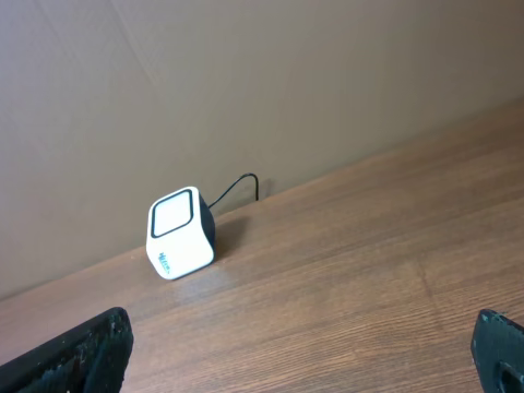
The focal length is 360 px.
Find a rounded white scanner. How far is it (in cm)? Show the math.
Location: (180, 238)
Opposite edges: (147, 248), (213, 218)
Size in the image = sqrt((213 - 147)^2 + (248 - 218)^2) = 72 px
Actual size: about 10.3 cm
Depth = focal length * actual size / size in the image = 360 * 10.3 / 72 = 51.5 cm
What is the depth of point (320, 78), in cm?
57.6
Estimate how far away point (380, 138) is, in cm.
62.0
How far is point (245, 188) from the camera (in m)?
0.66
